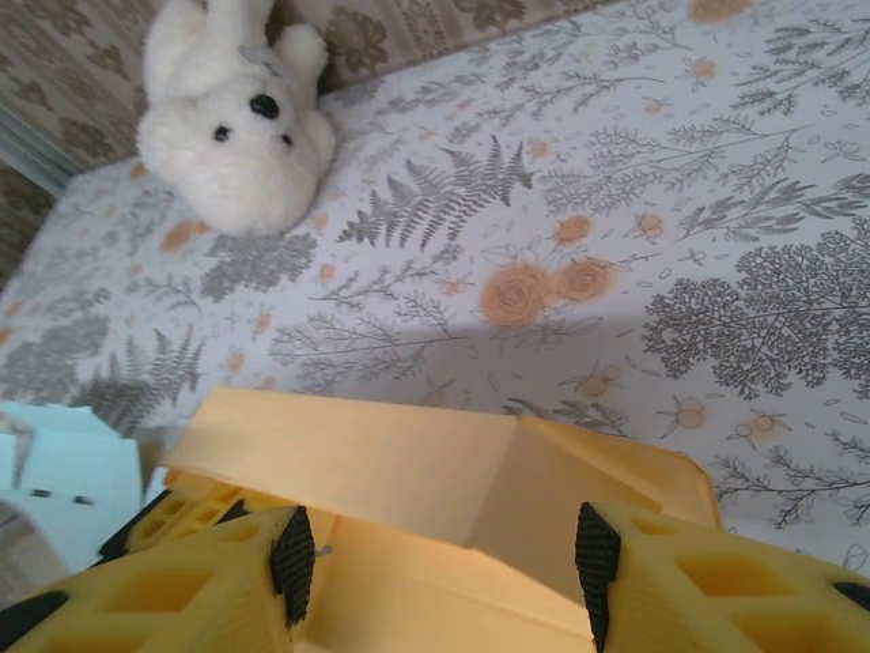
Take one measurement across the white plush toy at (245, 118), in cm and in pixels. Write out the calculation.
Physical span ≈ 14.0 cm
Edges: (143, 118), (324, 118)
Span in pixels = 324 − 143 = 181 px
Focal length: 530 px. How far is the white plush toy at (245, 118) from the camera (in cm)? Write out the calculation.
Depth = focal length × physical span / span in pixels = 530 × 14.0 / 181 = 41.0 cm
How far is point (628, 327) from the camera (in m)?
0.285
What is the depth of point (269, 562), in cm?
7.2
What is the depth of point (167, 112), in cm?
40.7
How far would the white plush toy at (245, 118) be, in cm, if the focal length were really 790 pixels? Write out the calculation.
Depth = focal length × physical span / span in pixels = 790 × 14.0 / 181 = 61.1 cm
